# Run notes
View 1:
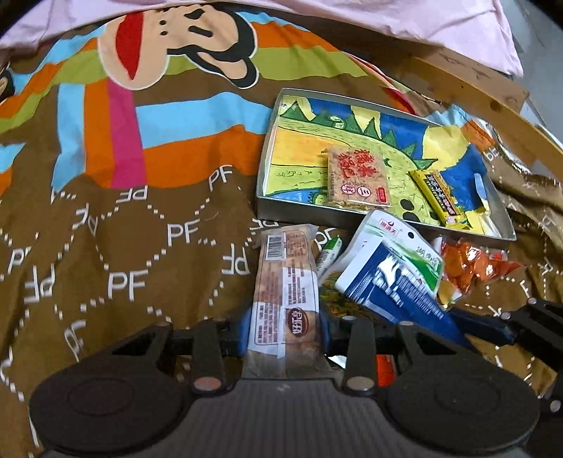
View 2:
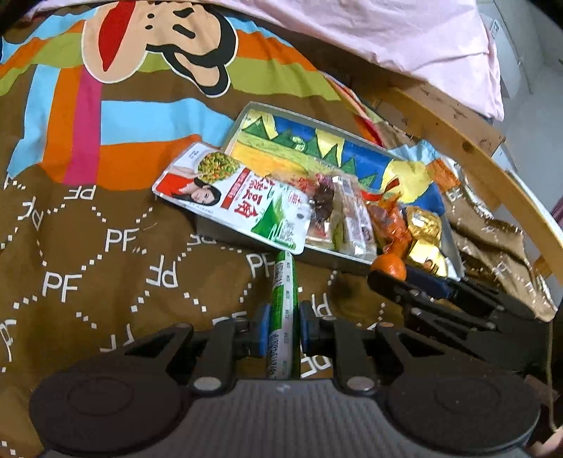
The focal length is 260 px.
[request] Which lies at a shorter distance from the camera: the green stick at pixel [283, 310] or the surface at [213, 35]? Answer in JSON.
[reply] {"estimate": "green stick at pixel [283, 310]"}
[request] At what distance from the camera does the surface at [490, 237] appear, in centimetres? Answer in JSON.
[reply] {"estimate_cm": 33}
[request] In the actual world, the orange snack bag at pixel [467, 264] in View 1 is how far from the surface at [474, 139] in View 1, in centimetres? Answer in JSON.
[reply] {"estimate_cm": 32}
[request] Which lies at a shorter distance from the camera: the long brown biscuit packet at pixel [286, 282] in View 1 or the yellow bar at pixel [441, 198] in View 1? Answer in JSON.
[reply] {"estimate": "long brown biscuit packet"}
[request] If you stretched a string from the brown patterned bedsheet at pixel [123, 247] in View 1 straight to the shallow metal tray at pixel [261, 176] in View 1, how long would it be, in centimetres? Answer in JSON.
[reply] {"estimate_cm": 15}
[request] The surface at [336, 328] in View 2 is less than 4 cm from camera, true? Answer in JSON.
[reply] {"estimate": false}
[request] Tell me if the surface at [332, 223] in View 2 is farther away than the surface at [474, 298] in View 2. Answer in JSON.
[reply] {"estimate": true}
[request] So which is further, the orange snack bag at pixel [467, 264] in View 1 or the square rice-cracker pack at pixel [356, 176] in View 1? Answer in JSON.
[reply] {"estimate": "square rice-cracker pack"}
